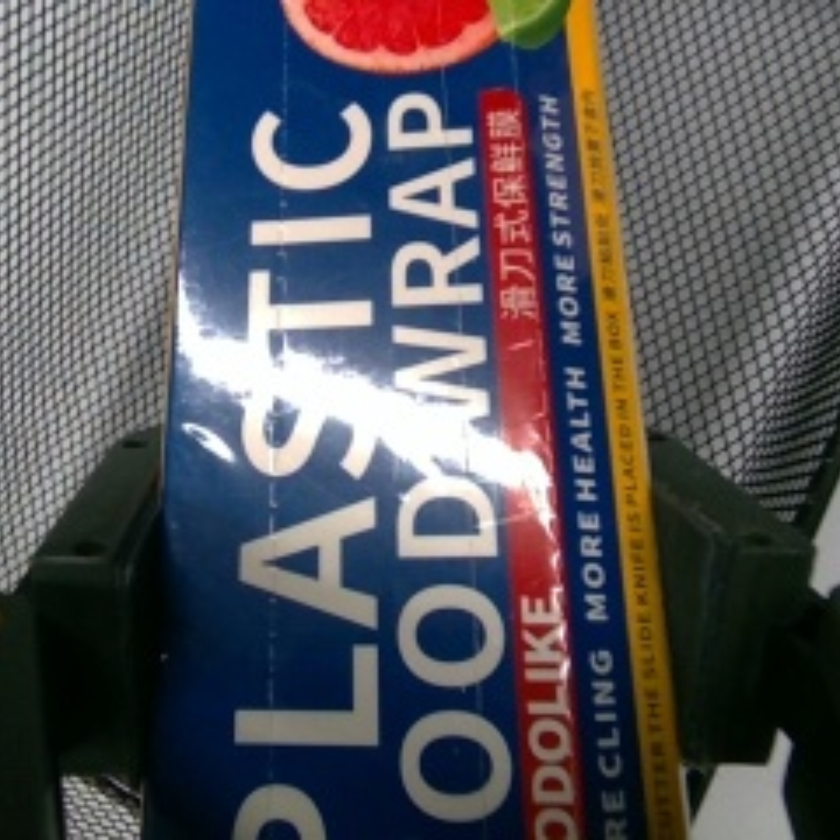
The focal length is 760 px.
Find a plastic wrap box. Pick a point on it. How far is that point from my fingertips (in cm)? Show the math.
Where the fingertips would meet: pixel (384, 464), depth ~ 11.2 cm
Plastic wrap box: pixel (407, 435), depth ~ 8.2 cm
Forward = object depth - fingertip depth = 8.2 - 11.2 = -3.0 cm
Right of the fingertips ~ 0.0 cm
Down from the fingertips ~ -0.5 cm
Distance = sqrt(forward**2 + right**2 + down**2) = sqrt((-3.0)**2 + 0.0**2 + (-0.5)**2) = 3.0 cm
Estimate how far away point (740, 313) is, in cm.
18.6
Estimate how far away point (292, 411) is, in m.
0.08
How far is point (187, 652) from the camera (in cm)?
7.9
